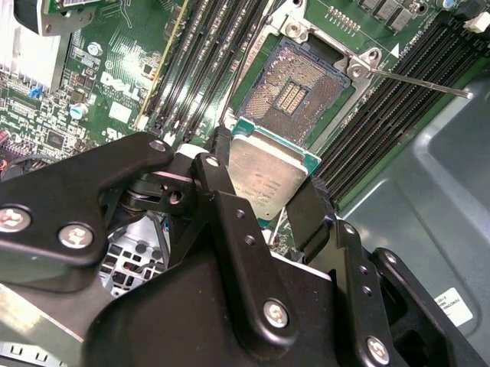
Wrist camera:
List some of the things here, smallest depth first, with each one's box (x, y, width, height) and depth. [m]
- black RAM slot: [317, 16, 171, 186]; 0.177 m
- silver metal heatsink: [0, 0, 70, 91]; 0.179 m
- green motherboard: [0, 0, 488, 207]; 0.189 m

